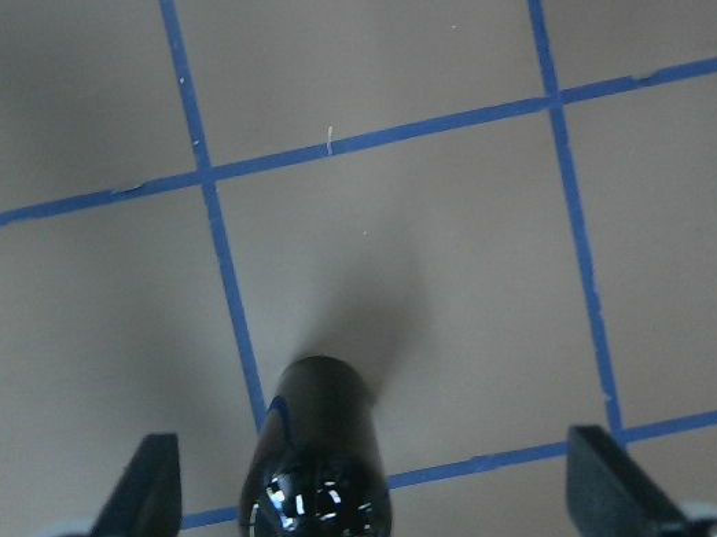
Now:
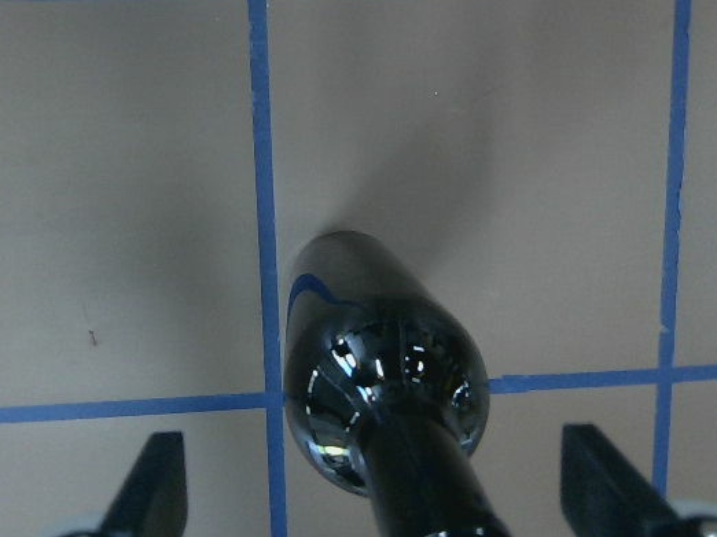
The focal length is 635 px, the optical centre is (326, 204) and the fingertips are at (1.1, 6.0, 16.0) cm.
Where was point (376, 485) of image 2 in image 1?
out of view
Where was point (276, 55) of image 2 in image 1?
[231, 226]
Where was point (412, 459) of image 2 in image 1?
out of view
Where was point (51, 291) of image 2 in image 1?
[84, 439]
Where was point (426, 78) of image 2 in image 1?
[356, 223]
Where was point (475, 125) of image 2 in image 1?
[405, 253]
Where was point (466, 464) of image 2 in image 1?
out of view
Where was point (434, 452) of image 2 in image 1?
out of view
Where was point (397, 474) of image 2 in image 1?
out of view
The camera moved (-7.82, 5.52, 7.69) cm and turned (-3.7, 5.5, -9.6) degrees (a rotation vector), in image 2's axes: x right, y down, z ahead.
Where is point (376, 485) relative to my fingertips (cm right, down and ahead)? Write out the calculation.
In image 1: out of view, so can't triangulate
Estimated depth ≈ 18.3 cm
Right of the camera = (x − centre x) × depth ÷ focal length = (376 − 326) × 18.3 ÷ 635 = 1.4 cm
Down from the camera = (y − centre y) × depth ÷ focal length = (485 − 204) × 18.3 ÷ 635 = 8.1 cm
Offset = (right, down, depth) − fingertips = (1.4, 8.1, 18.3) − (1.1, 6.0, 16.0) = (0.3, 2.1, 2.3) cm
Between the fingers? no
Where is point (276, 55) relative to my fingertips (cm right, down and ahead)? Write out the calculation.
In image 1: (231, 226)
Lens distortion: small
Corrected for the turn = (231, 226) rotated by (3.7, -5.5, 9.6) degrees = (169, 164)
Parallax in y = 164 − 55 = 109 px
Pixels from centre = 164 − 204 = -40 px
Depth = (focal length × move down − pixels from centre × move ahead) ÷ parallax = (635 × 5.52 − (-40) × 7.69) ÷ 109 = (3505.2 − (-307.6)) ÷ 109 = 3812.8 ÷ 109 = 35.0 cm
Right of the camera = (x − centre x) × depth ÷ focal length = (276 − 326) × 35.0 ÷ 635 = -2.8 cm
Down from the camera = (y − centre y) × depth ÷ focal length = (55 − 204) × 35.0 ÷ 635 = -8.2 cm
Offset = (right, down, depth) − fingertips = (-2.8, -8.2, 35.0) − (1.1, 6.0, 16.0) = (-3.9, -14.2, 19.0) cm
Between the fingers? no
